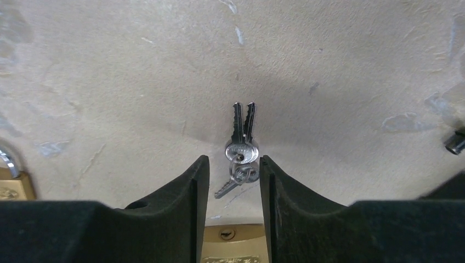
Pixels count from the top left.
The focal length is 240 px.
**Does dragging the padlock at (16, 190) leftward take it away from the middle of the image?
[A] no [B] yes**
[B] yes

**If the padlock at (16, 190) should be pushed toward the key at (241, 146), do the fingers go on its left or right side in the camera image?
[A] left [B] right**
[A] left

